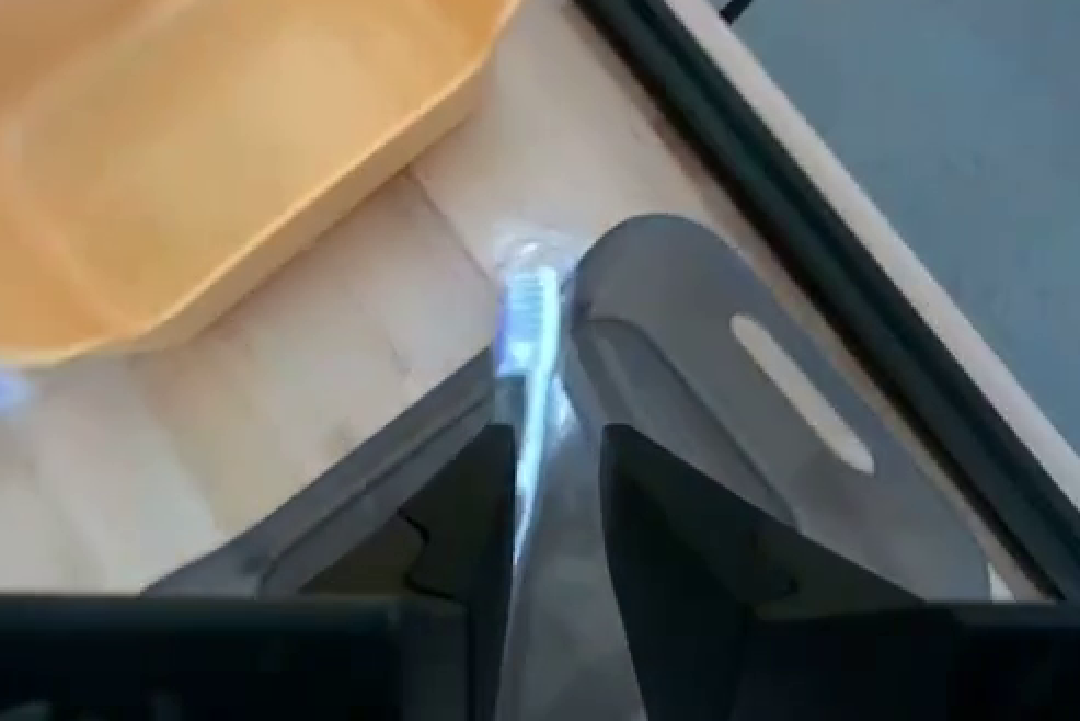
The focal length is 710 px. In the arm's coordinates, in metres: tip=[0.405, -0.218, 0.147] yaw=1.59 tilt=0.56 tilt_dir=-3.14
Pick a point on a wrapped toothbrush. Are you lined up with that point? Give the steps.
Wrapped toothbrush: at (526, 373)
Going straight down, the gripper lands at: (516, 465)
Error right in the image ≈ 0.000 m
Error up in the image ≈ 0.026 m
Image right, in the arm's axes = (cos(yaw), sin(yaw)) = (cos(1.59), sin(1.59)) = (-0.019, 1.000)
Image up, in the arm's axes = (-sin(yaw), cos(yaw)) = (-1.000, -0.019)
Move = error right × image right + error up × image up = 0.000 × (-0.019, 1.000) + 0.026 × (-1.000, -0.019) = (-0.026, 0.000) m
New position = tip + move = (0.405, -0.218) + (-0.026, 0.000) = (0.379, -0.218) m
Length of the move = √((-0.026)² + 0.000²) = 0.026 m
Lined up (within 0.02 m)? 0.026 ≥ 0.02, so no
